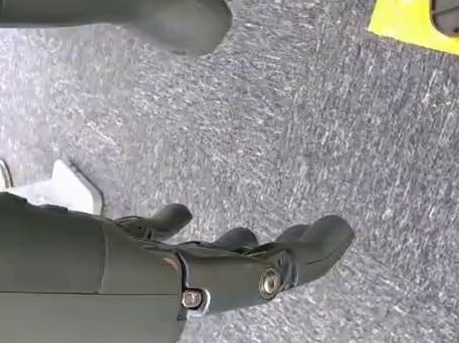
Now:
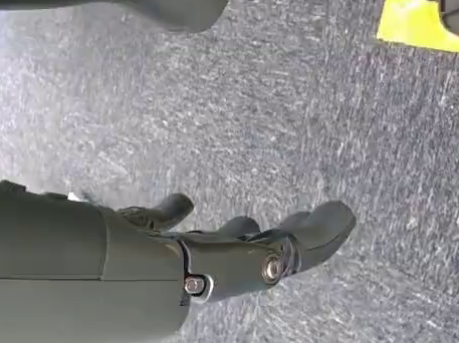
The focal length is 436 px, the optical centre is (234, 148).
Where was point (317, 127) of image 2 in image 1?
[304, 114]
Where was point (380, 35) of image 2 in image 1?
[371, 28]
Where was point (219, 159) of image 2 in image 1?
[206, 138]
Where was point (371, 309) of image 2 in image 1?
[342, 291]
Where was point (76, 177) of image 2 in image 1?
[65, 144]
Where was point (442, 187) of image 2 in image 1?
[418, 181]
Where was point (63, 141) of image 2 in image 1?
[53, 108]
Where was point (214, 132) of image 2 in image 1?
[203, 111]
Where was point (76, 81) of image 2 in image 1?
[68, 48]
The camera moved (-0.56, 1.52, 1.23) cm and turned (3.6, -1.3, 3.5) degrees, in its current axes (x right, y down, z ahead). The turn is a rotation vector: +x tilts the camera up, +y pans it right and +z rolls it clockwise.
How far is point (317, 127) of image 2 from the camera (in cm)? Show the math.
In image 1: (304, 114)
Lens distortion: small
Corrected for the turn = (304, 114) rotated by (-3.6, 1.3, -3.5) degrees = (313, 137)
Shift in y = 137 - 127 = 10 px
Pixels from centre = 137 - 148 = -11 px
Depth = (focal length * move down - pixels from centre * move ahead) / shift = (436 * 1.52 - (-11) * 1.23) / 10 = (662.72 - (-13.53)) / 10 = 676.25 / 10 = 67.6 cm
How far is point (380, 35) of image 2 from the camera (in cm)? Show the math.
In image 1: (371, 28)
Lens distortion: small
Corrected for the turn = (371, 28) rotated by (-3.6, 1.3, -3.5) degrees = (373, 48)
Shift in y = 48 - 35 = 13 px
Pixels from centre = 48 - 148 = -100 px
Depth = (focal length * move down - pixels from centre * move ahead) / shift = (436 * 1.52 - (-100) * 1.23) / 13 = (662.72 - (-123)) / 13 = 785.72 / 13 = 60.4 cm
